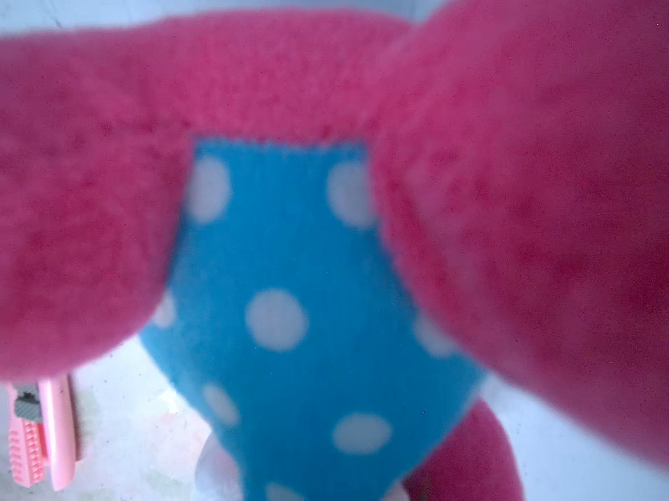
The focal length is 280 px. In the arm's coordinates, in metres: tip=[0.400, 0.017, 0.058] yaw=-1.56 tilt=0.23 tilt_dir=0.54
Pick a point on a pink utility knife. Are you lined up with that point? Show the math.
Pink utility knife: pixel (41, 414)
Where the gripper would land: (308, 349)
Offset right in the picture: about -0.137 m
Offset up in the picture: about -0.037 m
Picture right, in the arm's axes = (cos(yaw), sin(yaw)) = (cos(-1.56), sin(-1.56)) = (0.011, -1.000)
Picture up, in the arm's axes = (-sin(yaw), cos(yaw)) = (1.000, 0.011)
Move = offset right * picture right + offset up * picture up = -0.137 * (0.011, -1.000) + (-0.037) * (1.000, 0.011) = (-0.039, 0.137) m
Goal = tip + move = (0.400, 0.017) + (-0.039, 0.137) = (0.361, 0.154) m
Length of the move = sqrt((-0.039)^2 + 0.137^2) = 0.142 m
Lined up (within 0.02 m)? 0.142 >= 0.02, so no
